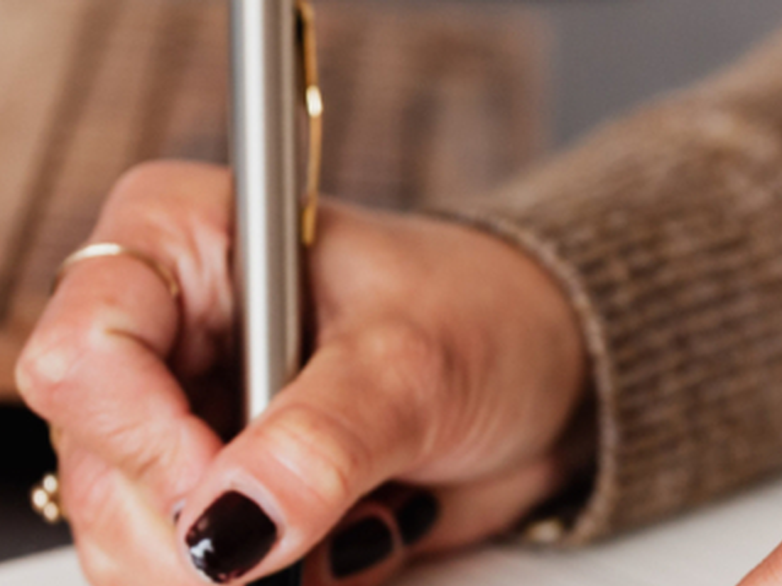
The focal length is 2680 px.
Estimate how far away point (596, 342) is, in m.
0.531
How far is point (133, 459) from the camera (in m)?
0.470
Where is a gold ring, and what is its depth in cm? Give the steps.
Location: (116, 253)
Edges: (60, 261), (175, 275)
Size in the image = sqrt((175 - 60)**2 + (275 - 261)**2) = 116 px
True size ~ 2.1 cm
Depth = focal length * true size / size in the image = 2680 * 2.1 / 116 = 48.5 cm
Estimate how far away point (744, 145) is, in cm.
58.8
